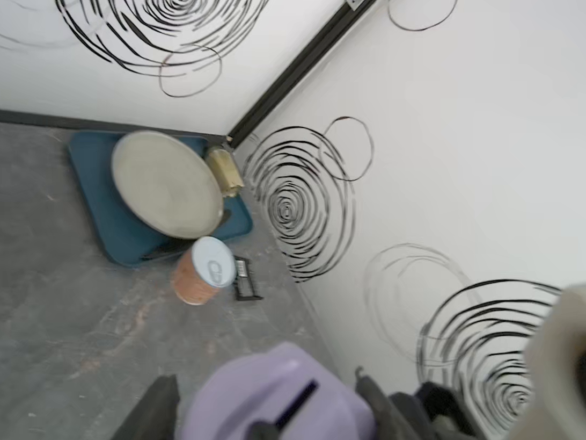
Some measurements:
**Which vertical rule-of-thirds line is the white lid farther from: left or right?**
right

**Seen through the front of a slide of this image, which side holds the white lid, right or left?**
left

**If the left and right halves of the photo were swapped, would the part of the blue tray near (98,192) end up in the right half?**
yes

